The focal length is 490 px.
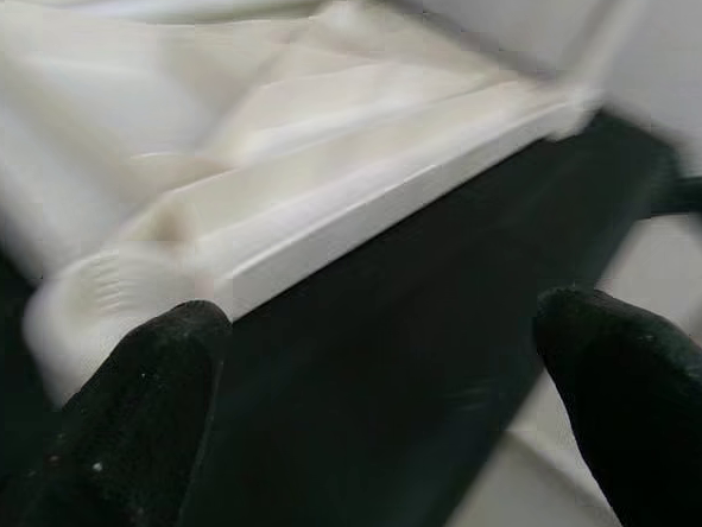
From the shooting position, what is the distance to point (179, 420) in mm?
73

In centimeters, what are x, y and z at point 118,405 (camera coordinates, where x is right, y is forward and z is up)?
(-3.1, 6.3, -1.9)

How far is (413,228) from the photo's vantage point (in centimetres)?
31.7

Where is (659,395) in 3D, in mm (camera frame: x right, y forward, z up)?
(42, 66, -18)

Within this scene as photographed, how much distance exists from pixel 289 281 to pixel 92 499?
17.8cm

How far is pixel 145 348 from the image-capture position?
73 millimetres

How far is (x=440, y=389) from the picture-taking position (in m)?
0.225

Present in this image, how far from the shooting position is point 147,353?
0.072 meters

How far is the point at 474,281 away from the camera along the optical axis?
0.979ft

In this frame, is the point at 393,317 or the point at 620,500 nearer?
the point at 620,500

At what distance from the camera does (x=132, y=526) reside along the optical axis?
61 mm

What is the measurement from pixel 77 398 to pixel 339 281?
0.192 metres

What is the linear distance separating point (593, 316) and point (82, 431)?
81mm

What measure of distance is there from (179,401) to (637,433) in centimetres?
6.8

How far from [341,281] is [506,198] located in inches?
7.64

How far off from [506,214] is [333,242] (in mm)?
178

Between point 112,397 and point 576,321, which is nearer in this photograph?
point 112,397

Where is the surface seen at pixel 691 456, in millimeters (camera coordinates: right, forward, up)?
(43, 61, -25)

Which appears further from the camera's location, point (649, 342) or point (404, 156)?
point (404, 156)

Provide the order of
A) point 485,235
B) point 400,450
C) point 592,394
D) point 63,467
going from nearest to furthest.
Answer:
point 63,467 → point 592,394 → point 400,450 → point 485,235

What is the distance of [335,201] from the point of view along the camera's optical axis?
0.238 metres

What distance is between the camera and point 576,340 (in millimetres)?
87

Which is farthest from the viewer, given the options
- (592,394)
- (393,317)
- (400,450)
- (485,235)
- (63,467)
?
(485,235)
